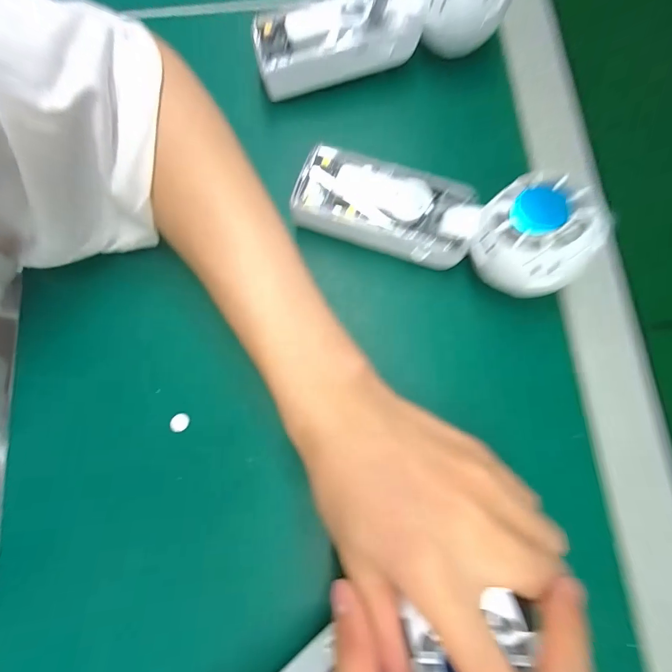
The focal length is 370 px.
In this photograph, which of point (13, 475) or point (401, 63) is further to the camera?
point (401, 63)

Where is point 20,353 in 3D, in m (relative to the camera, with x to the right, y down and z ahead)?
(-0.206, 0.011, 0.242)

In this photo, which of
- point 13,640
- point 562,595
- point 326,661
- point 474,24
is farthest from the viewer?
point 474,24

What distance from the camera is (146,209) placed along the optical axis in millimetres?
204

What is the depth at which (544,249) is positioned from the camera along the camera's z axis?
185mm

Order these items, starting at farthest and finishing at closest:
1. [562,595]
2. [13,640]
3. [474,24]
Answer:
[474,24] > [13,640] > [562,595]

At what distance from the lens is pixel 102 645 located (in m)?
0.22

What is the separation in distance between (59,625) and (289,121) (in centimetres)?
36.8

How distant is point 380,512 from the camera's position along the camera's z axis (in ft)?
0.53

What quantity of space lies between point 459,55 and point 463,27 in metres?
0.02

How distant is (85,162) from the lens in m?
0.18

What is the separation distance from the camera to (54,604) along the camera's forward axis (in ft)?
0.74

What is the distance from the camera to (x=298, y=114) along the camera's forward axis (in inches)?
11.10

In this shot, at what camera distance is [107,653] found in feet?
0.71

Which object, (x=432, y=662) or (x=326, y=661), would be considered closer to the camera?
(x=432, y=662)

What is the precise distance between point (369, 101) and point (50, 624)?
0.41 metres

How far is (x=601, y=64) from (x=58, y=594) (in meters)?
0.94

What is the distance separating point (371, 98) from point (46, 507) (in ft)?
1.20

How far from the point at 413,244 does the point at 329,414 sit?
113mm

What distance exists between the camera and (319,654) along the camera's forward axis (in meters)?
0.18

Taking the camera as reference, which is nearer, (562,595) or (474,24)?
(562,595)

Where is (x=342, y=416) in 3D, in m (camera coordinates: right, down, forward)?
(0.003, 0.039, 0.180)

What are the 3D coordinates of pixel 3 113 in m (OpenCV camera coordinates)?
(-0.139, -0.093, 0.155)
